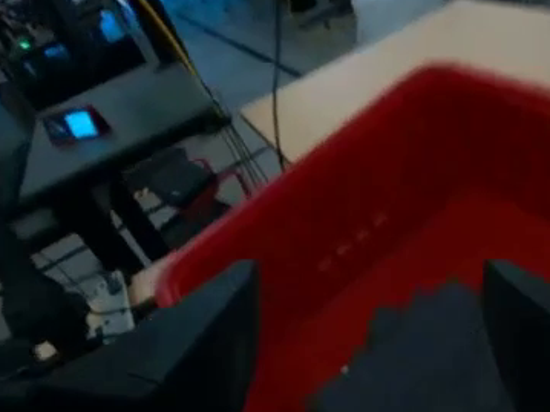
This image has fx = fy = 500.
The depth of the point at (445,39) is 116 cm.
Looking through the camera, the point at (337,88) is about 116 cm away.
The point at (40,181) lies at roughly 110 cm from the camera.
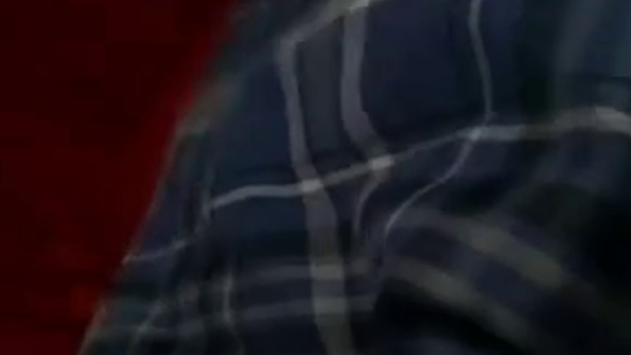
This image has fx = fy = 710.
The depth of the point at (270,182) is 14 cm.
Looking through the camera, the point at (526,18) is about 11 cm away.
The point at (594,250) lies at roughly 9 cm from the camera.
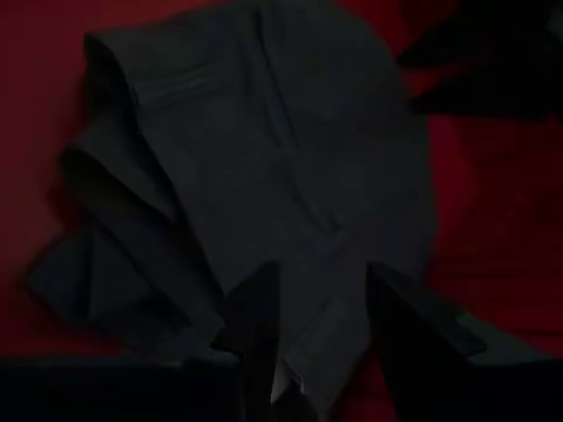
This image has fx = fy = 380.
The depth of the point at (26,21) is 20 cm.
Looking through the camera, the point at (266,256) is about 21 cm away.
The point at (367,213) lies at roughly 26 cm from the camera.
